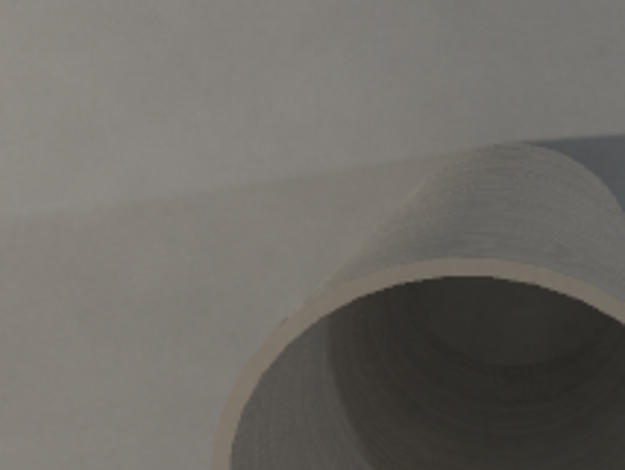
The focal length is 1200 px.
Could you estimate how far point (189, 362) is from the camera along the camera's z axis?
324mm

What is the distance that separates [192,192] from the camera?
307mm

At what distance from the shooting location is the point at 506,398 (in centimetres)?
28.8

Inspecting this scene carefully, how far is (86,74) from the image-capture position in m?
0.303

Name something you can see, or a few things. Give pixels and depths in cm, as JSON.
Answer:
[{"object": "cup", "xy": [479, 430], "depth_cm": 27.6}]

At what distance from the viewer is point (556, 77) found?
0.278 m
